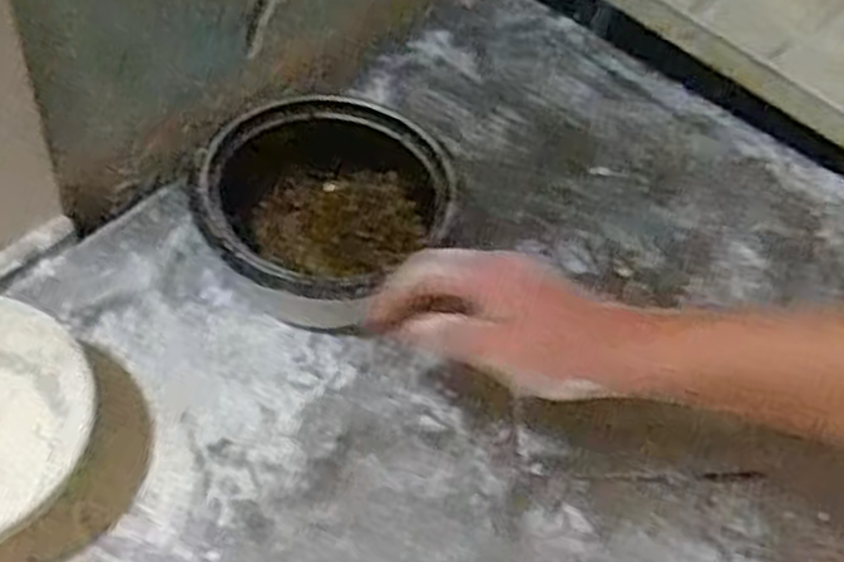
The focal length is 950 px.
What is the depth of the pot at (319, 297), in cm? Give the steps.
Edge pixels: (190, 208), (455, 208)
Actual size ≈ 19.7 cm
Size in the image = 455 - 190 = 265 px
Depth = focal length × actual size / size in the image = 950 × 19.7 / 265 = 70.6 cm
